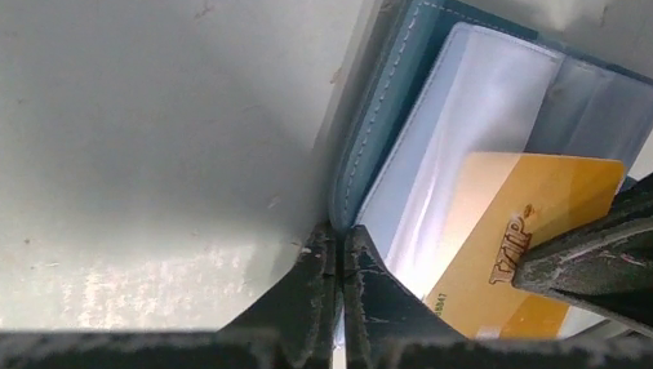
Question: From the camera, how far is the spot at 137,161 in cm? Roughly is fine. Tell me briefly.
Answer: Roughly 11 centimeters from the viewpoint.

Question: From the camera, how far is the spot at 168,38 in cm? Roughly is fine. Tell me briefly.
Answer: Roughly 10 centimeters from the viewpoint.

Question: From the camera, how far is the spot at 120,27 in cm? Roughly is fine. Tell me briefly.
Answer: Roughly 10 centimeters from the viewpoint.

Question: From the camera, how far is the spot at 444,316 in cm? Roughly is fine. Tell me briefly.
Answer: Roughly 19 centimeters from the viewpoint.

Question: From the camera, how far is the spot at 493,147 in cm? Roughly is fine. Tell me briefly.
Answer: Roughly 16 centimeters from the viewpoint.

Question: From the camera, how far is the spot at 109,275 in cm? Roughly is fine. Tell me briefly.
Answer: Roughly 12 centimeters from the viewpoint.

